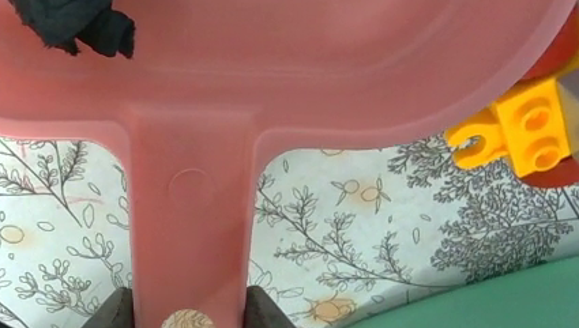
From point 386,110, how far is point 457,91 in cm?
1.4

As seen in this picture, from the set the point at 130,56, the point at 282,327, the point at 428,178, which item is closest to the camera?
the point at 282,327

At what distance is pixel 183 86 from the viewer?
0.130 meters

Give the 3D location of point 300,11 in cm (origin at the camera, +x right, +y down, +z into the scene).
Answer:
(0.2, -3.7, 15.0)

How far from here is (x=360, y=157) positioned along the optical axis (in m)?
0.221

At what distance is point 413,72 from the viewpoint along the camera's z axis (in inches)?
5.36

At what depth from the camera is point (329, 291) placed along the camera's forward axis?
0.261m

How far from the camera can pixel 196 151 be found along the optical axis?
0.117 metres

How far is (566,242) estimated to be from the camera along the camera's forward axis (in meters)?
0.270

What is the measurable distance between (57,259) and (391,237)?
13.5 cm

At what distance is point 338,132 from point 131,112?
41 millimetres

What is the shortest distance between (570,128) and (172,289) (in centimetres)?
12.9

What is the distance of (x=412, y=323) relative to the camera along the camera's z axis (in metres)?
0.265

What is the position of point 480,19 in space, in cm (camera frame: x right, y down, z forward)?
(3.8, -2.9, 13.2)

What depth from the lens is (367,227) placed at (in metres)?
0.243

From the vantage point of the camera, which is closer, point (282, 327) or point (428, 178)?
point (282, 327)

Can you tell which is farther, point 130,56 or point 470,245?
point 470,245

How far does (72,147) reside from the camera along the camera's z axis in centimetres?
19.3

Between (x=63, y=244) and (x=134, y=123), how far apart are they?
12.4 centimetres

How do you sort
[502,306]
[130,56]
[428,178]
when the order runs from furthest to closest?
[502,306] → [428,178] → [130,56]

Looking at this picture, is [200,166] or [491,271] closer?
[200,166]

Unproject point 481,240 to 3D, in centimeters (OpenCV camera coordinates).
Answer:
(7.9, 3.3, 25.9)

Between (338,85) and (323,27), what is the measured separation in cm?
1.9
